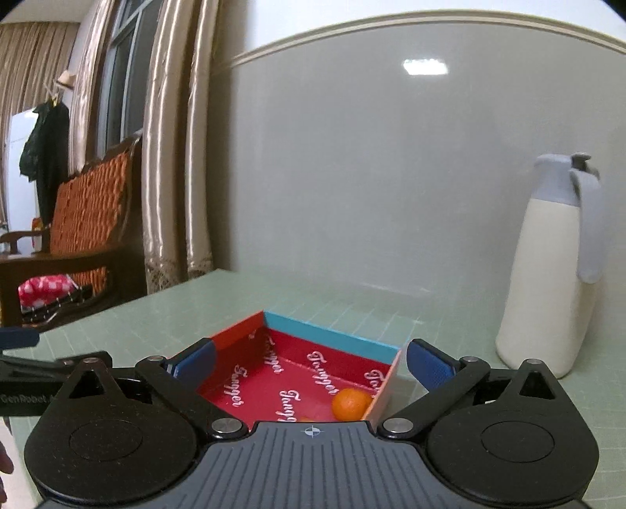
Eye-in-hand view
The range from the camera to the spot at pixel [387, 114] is 0.44 m.
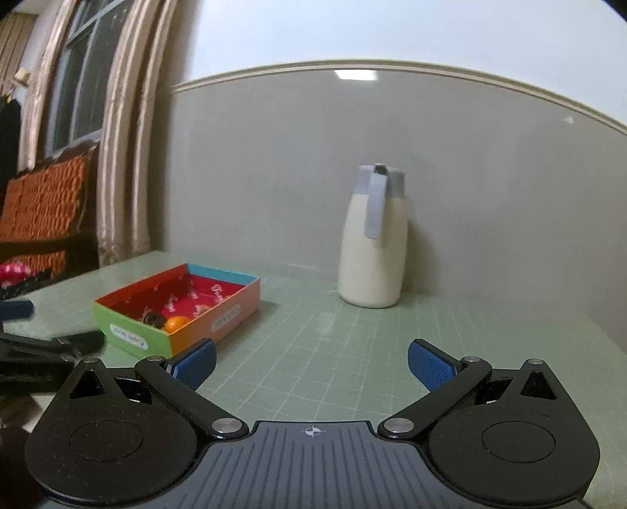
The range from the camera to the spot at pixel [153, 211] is 0.86 m.
